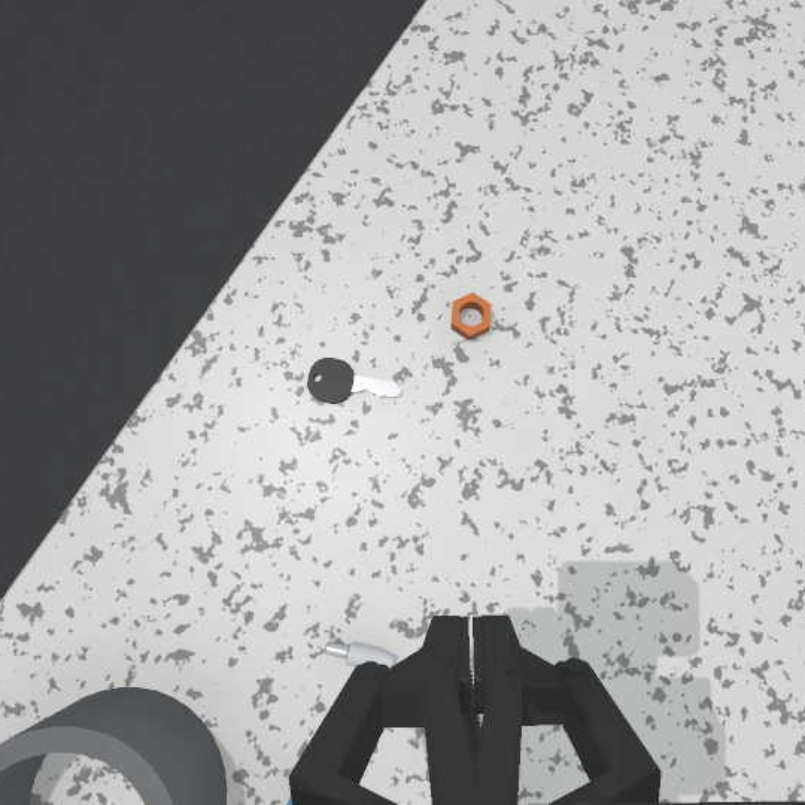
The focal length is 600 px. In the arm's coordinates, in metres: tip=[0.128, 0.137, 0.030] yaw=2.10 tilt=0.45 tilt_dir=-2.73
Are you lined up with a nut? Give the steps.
Nut: at (476, 304)
Spot straight below the gripper: (455, 573)
Gap right in the image ~ 0.013 m
Gap up in the image ~ 0.130 m
Image right, in the arm's axes = (cos(yaw), sin(yaw)) = (cos(2.10), sin(2.10)) = (-0.505, 0.863)
Image up, in the arm's axes = (-sin(yaw), cos(yaw)) = (-0.863, -0.505)
Move = gap right * image right + gap up * image up = 0.013 * (-0.505, 0.863) + 0.130 * (-0.863, -0.505) = (-0.119, -0.054) m
Target = tip + move = (0.128, 0.137) + (-0.119, -0.054) = (0.009, 0.083) m
Distance to move = sqrt((-0.119)**2 + (-0.054)**2) = 0.131 m
Lined up (within 0.02 m)? 0.131 >= 0.02, so no
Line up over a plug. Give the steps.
Plug: at (358, 653)
Spot straight below the gripper: (455, 573)
Gap right in the image ~ -0.044 m
Gap up in the image ~ -0.032 m
Image right, in the arm's axes = (cos(yaw), sin(yaw)) = (cos(2.10), sin(2.10)) = (-0.505, 0.863)
Image up, in the arm's axes = (-sin(yaw), cos(yaw)) = (-0.863, -0.505)
Move = gap right * image right + gap up * image up = -0.044 * (-0.505, 0.863) + (-0.032) * (-0.863, -0.505) = (0.050, -0.022) m
Target = tip + move = (0.128, 0.137) + (0.050, -0.022) = (0.178, 0.115) m
Distance to move = sqrt(0.050**2 + (-0.022)**2) = 0.055 m
Already lined up (within 0.02 m)? 0.055 >= 0.02, so no
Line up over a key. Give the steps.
Key: at (345, 382)
Spot straight below the gripper: (455, 573)
Gap right in the image ~ -0.051 m
Gap up in the image ~ 0.093 m
Image right, in the arm's axes = (cos(yaw), sin(yaw)) = (cos(2.10), sin(2.10)) = (-0.505, 0.863)
Image up, in the arm's axes = (-sin(yaw), cos(yaw)) = (-0.863, -0.505)
Move = gap right * image right + gap up * image up = -0.051 * (-0.505, 0.863) + 0.093 * (-0.863, -0.505) = (-0.055, -0.091) m
Target = tip + move = (0.128, 0.137) + (-0.055, -0.091) = (0.073, 0.046) m
Distance to move = sqrt((-0.055)**2 + (-0.091)**2) = 0.106 m
Already lined up (within 0.02 m)? 0.106 >= 0.02, so no
